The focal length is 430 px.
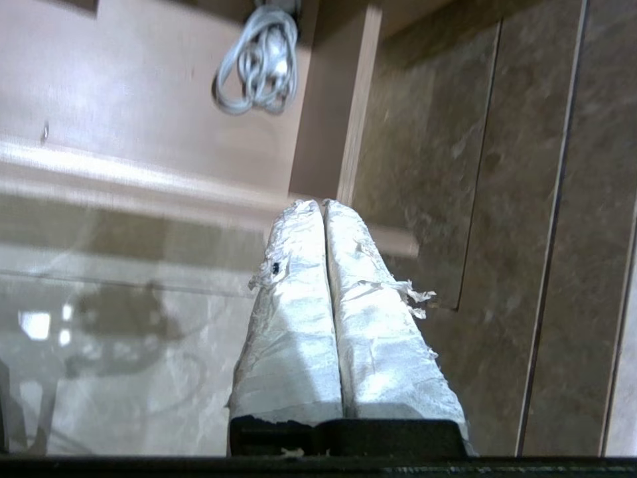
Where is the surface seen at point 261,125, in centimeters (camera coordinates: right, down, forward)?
(-6.4, -12.6, 47.5)

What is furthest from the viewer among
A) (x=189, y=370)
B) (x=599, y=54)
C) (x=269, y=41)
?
(x=189, y=370)

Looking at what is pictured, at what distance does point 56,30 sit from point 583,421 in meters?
0.54

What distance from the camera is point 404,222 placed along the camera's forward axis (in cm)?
49.1

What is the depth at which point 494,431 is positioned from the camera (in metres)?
0.38

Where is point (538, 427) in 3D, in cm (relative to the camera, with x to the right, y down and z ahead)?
(17.2, 14.8, 34.9)

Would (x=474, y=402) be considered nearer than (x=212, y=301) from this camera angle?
Yes

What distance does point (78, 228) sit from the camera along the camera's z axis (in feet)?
1.84

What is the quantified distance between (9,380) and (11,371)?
0.01 m

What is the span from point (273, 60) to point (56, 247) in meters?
0.38

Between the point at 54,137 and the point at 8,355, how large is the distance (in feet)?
1.11

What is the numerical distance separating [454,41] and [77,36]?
37.2 cm

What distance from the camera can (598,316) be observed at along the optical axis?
1.052ft

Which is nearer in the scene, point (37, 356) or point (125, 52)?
point (125, 52)

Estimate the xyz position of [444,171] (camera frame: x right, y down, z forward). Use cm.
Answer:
(12.9, -6.9, 45.4)

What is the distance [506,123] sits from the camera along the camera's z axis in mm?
402

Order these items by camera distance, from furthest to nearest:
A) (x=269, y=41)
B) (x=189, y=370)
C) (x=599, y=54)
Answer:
(x=189, y=370) → (x=269, y=41) → (x=599, y=54)

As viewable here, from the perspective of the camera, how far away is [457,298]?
425 mm

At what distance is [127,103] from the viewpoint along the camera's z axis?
1.351ft

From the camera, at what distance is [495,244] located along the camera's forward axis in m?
0.40

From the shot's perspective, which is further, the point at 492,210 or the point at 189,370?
the point at 189,370

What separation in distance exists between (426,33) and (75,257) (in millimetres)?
524

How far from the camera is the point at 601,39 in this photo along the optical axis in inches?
13.51
